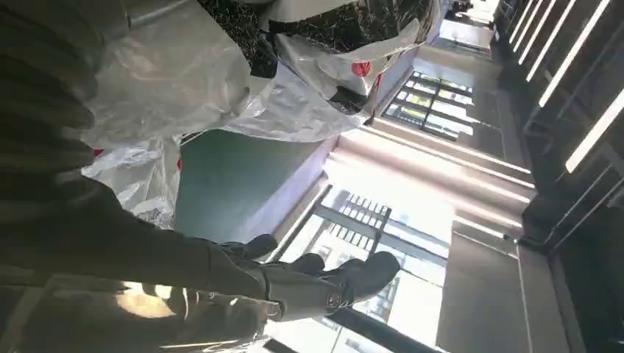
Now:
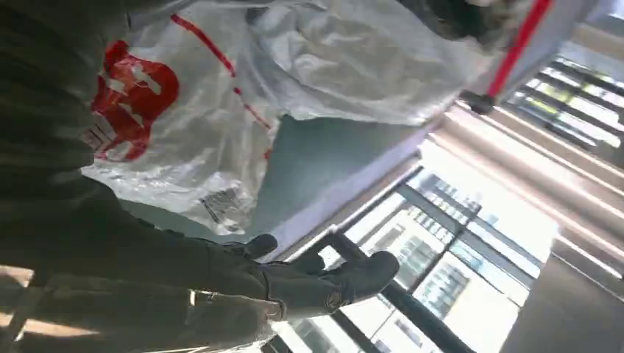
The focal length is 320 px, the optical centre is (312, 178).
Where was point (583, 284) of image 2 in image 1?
[483, 252]
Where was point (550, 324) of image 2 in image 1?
[469, 294]
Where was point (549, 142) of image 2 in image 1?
[426, 141]
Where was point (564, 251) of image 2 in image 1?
[461, 229]
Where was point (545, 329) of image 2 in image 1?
[467, 300]
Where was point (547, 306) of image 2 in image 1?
[463, 279]
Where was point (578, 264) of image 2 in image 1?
[474, 236]
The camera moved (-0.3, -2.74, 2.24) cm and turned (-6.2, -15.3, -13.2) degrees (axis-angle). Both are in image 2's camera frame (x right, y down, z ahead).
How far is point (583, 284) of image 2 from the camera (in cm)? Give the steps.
Same point in image 1: (483, 252)
Lens distortion: small
Corrected for the turn = (483, 252) rotated by (6.2, 15.3, 13.2) degrees = (583, 281)
Shift in y = 281 − 284 = -3 px, too small to triangulate
Depth ≈ 309.4 cm
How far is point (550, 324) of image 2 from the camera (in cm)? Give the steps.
Same point in image 1: (469, 294)
Lens distortion: small
Corrected for the turn = (469, 294) rotated by (6.2, 15.3, 13.2) degrees = (549, 320)
Shift in y = 320 − 324 = -4 px, too small to triangulate
Depth ≈ 281.5 cm
